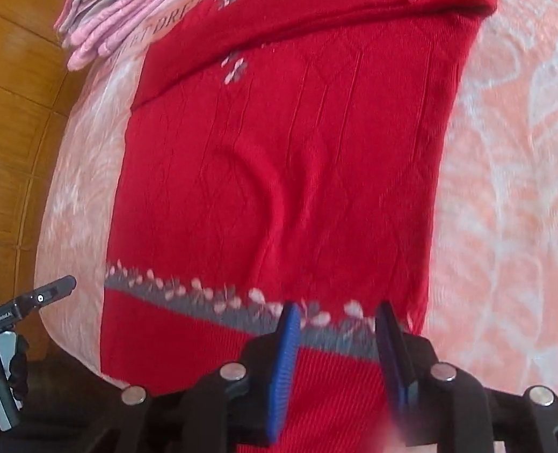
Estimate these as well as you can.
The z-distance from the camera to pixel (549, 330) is 12.9 centimetres.
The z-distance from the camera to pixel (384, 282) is 19.2 centimetres.
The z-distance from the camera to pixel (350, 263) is 20.9 centimetres.
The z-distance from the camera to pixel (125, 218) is 38.6 centimetres.
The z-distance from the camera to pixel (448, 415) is 5.7 centimetres.
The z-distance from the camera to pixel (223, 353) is 25.5 centimetres.
